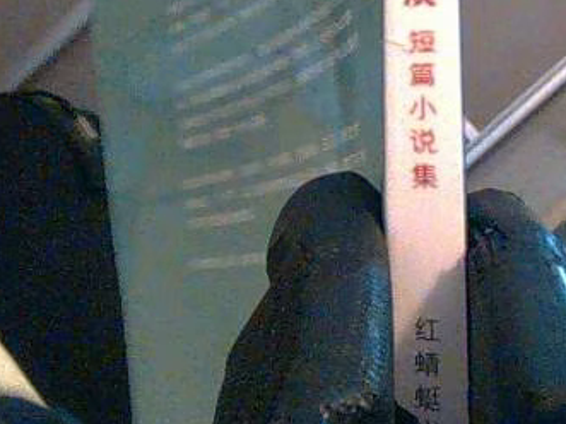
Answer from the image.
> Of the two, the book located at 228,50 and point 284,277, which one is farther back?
book located at 228,50
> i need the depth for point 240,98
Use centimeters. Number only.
16.2
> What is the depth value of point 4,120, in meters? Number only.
0.951
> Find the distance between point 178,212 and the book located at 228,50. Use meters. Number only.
0.042
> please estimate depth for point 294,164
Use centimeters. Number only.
14.2
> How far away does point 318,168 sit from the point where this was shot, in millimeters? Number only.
135
